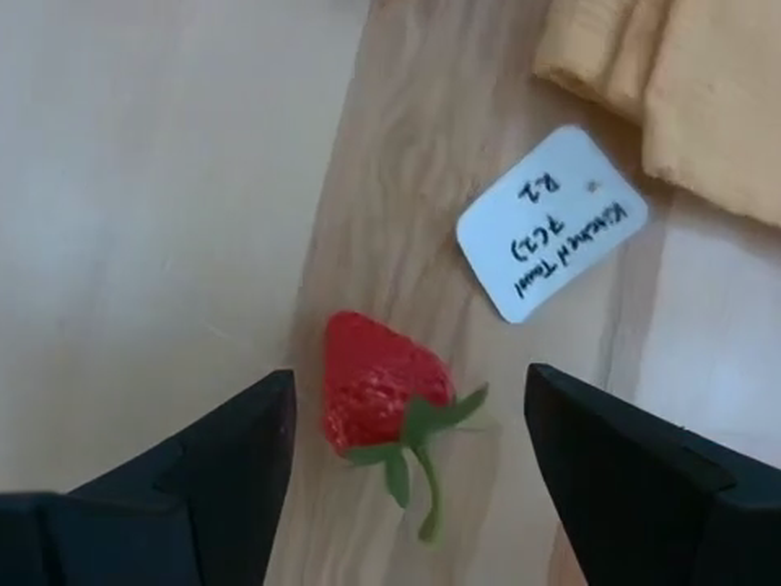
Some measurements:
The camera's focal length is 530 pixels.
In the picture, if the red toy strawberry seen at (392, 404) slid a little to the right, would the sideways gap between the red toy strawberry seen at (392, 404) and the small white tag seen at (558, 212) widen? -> no
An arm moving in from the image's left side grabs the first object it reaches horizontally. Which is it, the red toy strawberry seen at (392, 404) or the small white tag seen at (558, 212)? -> the red toy strawberry
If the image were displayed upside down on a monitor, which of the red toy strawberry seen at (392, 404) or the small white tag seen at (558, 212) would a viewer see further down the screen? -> the small white tag
